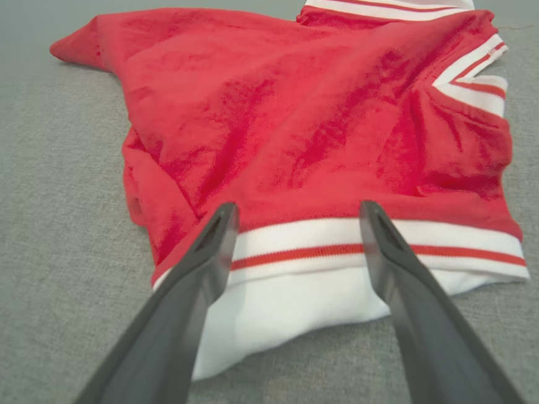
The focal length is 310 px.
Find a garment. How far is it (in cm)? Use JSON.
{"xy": [312, 125], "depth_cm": 15.7}
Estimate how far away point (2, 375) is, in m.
0.13
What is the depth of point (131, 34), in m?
0.26
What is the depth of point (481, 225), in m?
0.12
